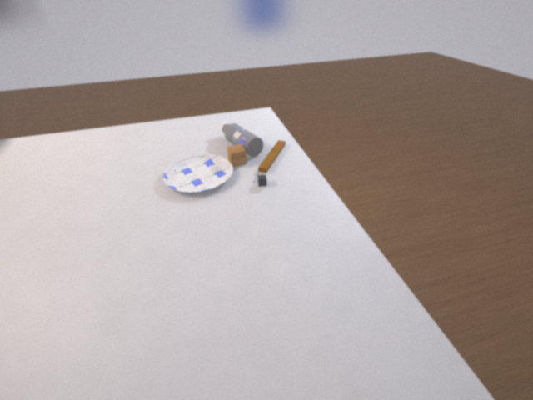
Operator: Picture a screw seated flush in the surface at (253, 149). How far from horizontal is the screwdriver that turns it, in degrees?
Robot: Approximately 0°
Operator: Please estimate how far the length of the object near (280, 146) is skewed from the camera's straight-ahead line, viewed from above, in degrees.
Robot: Approximately 22°
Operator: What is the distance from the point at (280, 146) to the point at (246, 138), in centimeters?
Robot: Approximately 10.0 cm
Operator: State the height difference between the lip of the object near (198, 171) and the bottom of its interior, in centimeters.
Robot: Approximately 1.1 cm
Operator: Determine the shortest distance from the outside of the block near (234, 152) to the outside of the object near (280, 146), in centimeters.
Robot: Approximately 4.2 cm
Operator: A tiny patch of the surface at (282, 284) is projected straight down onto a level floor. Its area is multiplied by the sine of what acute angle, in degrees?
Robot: Approximately 90°
